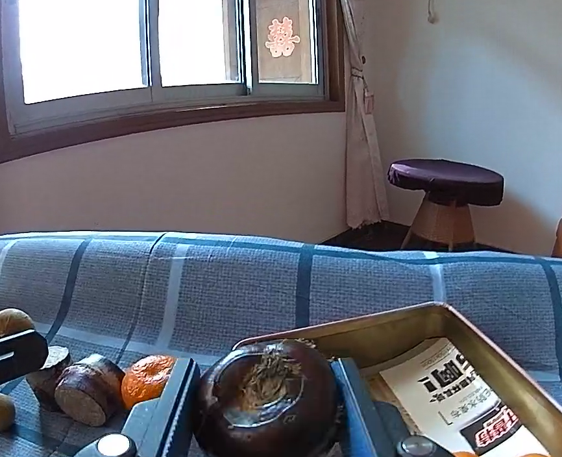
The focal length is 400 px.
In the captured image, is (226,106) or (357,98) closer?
(226,106)

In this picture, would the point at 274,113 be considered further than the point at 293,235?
No

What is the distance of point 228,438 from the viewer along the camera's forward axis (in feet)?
0.298

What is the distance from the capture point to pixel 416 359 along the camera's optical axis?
25.7 cm

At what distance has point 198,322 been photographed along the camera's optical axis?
0.976 ft

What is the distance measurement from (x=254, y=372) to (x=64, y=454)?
0.173 metres

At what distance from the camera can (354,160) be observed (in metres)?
2.311

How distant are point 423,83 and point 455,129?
0.339 metres

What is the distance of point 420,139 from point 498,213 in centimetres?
65.4

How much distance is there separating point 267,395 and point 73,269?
298mm

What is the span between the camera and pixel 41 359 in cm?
15.4

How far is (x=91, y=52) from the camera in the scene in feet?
3.854

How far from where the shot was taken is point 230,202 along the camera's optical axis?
1693mm

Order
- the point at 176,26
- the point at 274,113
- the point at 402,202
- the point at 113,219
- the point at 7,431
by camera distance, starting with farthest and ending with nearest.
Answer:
the point at 402,202 → the point at 274,113 → the point at 176,26 → the point at 113,219 → the point at 7,431

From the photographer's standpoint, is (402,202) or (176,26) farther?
(402,202)

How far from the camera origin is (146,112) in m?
1.312

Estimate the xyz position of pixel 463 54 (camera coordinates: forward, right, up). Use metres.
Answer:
(2.016, 1.070, 1.038)

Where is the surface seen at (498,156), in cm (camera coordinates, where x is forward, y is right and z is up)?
(206.1, 127.0, 44.2)

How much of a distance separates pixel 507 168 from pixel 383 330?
2235mm

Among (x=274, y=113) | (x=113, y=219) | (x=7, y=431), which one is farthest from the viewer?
(x=274, y=113)

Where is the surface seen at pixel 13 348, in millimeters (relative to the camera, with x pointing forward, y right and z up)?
(138, -116, -50)

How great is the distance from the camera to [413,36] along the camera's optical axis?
7.059 ft

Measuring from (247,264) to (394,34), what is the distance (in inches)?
94.16
